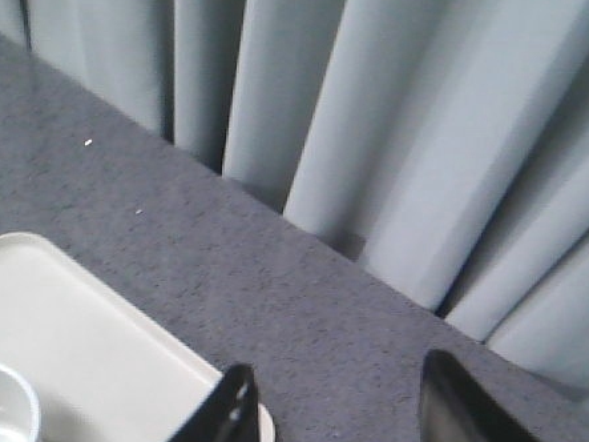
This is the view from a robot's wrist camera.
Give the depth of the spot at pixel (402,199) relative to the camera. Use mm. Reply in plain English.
Relative to the camera, the spot at pixel (402,199) sits at a depth of 586 mm.
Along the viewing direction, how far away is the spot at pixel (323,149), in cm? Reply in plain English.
The spot at pixel (323,149) has a depth from the camera of 59 cm.
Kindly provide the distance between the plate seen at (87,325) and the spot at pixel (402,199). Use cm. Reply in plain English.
Between the plate seen at (87,325) and the spot at pixel (402,199), the distance is 29 cm.
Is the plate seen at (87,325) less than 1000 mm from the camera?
Yep
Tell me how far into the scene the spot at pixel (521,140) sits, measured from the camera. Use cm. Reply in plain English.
The range from the camera to the spot at pixel (521,140) is 46 cm.
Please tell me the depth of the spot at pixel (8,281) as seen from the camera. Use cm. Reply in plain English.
Relative to the camera, the spot at pixel (8,281) sits at a depth of 57 cm.
